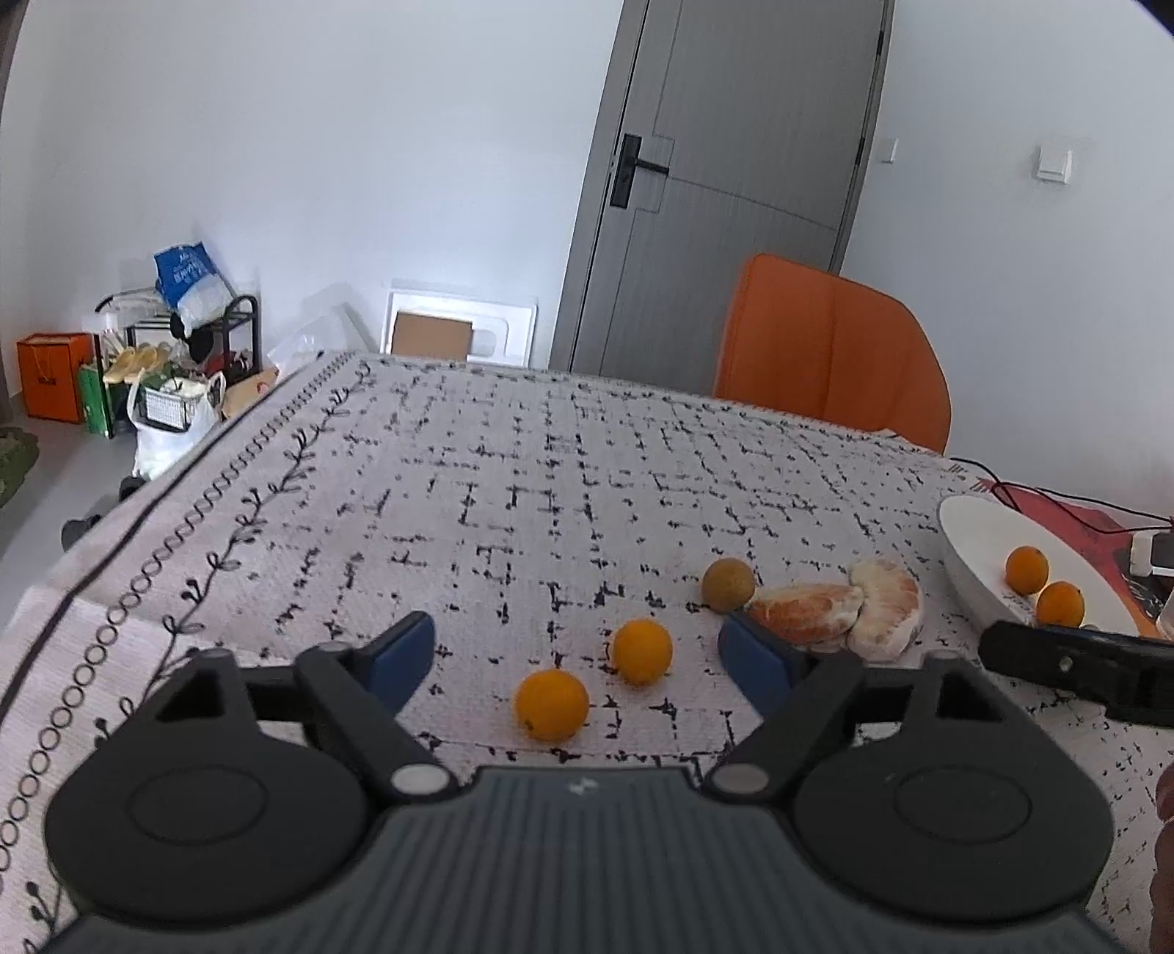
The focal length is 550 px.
Looking at the image, the small orange fruit at <552, 704> is positioned relative to the white plate at <980, 531> in this vertical direction: down.
Horizontal move in the image needed to bring the small orange fruit at <552, 704> to the white plate at <980, 531>: right.
the small orange fruit at <552, 704> is the destination; in depth from the camera, the white plate at <980, 531> goes closer
